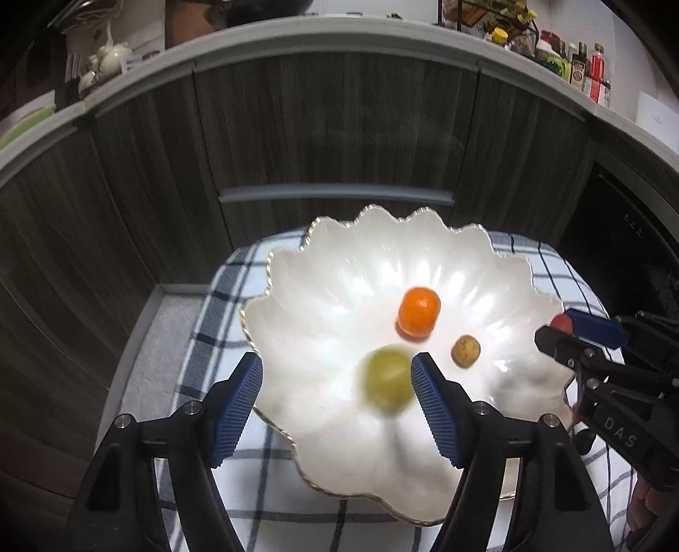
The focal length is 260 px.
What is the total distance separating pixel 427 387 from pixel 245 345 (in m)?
0.18

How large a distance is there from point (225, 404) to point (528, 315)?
0.884ft

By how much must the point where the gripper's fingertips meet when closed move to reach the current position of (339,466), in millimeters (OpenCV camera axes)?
(2, 73, 3)

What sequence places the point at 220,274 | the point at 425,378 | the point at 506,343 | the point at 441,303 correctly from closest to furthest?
the point at 425,378, the point at 506,343, the point at 441,303, the point at 220,274

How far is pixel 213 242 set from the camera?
2.246 ft

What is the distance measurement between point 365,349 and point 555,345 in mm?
158

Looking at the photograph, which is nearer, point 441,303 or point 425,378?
point 425,378

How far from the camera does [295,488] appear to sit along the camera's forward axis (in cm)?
15.0

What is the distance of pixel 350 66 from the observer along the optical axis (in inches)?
14.08

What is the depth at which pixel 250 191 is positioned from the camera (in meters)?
0.57

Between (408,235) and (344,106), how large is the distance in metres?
0.34

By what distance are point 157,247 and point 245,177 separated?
1.357 ft

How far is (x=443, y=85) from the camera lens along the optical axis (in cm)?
36.9

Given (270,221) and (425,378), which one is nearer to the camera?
(425,378)

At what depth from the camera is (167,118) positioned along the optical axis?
1.322 feet

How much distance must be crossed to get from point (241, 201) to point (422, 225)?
477mm

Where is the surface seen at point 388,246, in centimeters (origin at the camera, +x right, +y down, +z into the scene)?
(5.6, -4.6, 27.7)

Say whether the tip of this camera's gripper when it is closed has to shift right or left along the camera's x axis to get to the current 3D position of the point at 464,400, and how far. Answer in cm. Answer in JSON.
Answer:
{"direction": "right", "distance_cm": 4.4}

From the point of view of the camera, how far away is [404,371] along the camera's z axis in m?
0.17

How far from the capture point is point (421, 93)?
38.9 cm

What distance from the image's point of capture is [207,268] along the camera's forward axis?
76.6cm

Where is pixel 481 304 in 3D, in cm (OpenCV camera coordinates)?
(15.8, 1.6, 25.3)

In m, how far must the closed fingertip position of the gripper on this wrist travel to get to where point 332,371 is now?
0.09

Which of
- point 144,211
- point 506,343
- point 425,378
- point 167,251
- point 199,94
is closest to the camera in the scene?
point 425,378

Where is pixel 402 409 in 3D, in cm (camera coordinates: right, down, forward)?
(5.2, 9.5, 18.8)

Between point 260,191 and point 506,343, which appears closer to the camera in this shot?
point 506,343

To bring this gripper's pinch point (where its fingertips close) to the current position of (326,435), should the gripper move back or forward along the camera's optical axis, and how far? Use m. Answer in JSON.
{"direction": "forward", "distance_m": 0.029}
